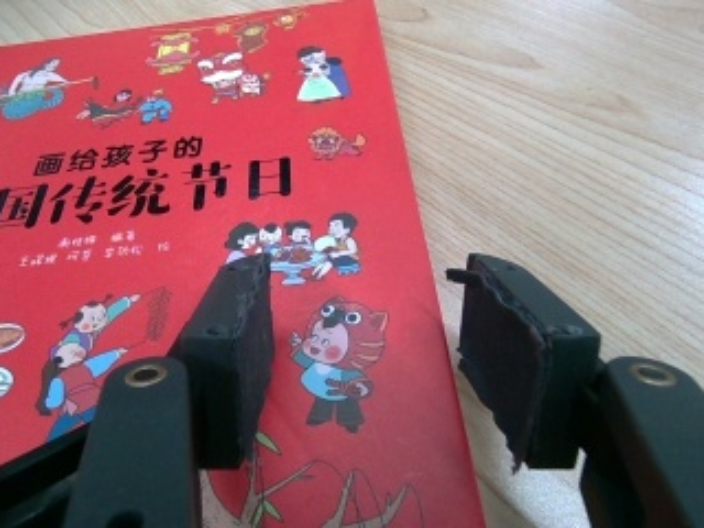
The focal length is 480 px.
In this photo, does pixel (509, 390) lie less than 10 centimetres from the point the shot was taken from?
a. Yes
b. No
a
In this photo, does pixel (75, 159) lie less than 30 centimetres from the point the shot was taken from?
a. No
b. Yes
b
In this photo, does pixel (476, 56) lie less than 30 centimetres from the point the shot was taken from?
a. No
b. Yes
b
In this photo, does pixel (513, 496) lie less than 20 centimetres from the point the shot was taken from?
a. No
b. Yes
b
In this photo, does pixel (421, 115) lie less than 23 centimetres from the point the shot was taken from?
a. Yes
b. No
a
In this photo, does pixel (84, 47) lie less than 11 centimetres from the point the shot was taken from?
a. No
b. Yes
a
